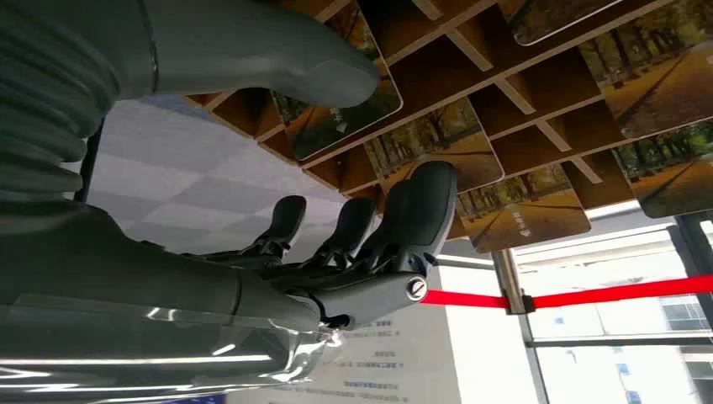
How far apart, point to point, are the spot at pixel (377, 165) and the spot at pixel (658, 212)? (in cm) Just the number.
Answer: 14.0
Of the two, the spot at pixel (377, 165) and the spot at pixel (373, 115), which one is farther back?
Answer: spot at pixel (377, 165)
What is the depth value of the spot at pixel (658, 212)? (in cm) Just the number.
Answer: 18.1
